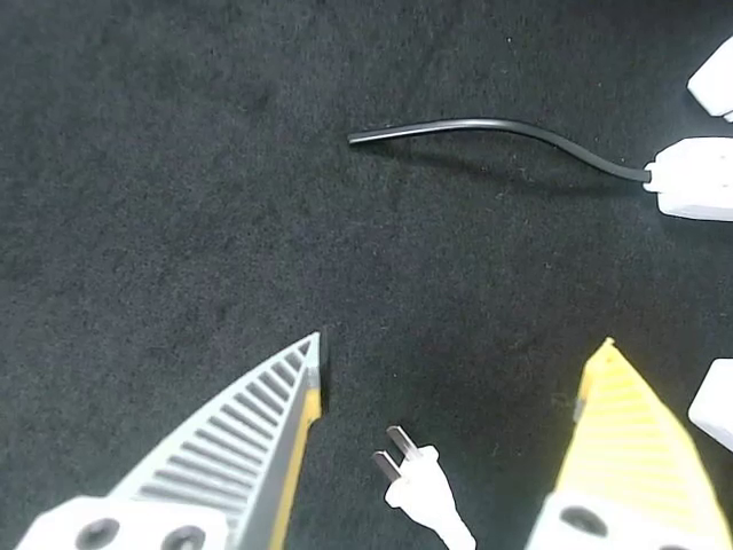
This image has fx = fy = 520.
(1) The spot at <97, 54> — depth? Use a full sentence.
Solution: The spot at <97, 54> lies at roughly 8.1 inches from the camera.
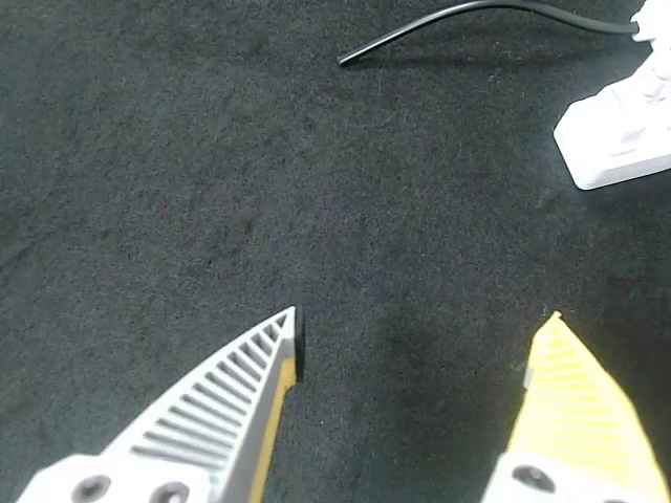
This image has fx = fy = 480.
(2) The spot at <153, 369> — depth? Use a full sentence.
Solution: The spot at <153, 369> lies at roughly 6.9 inches from the camera.
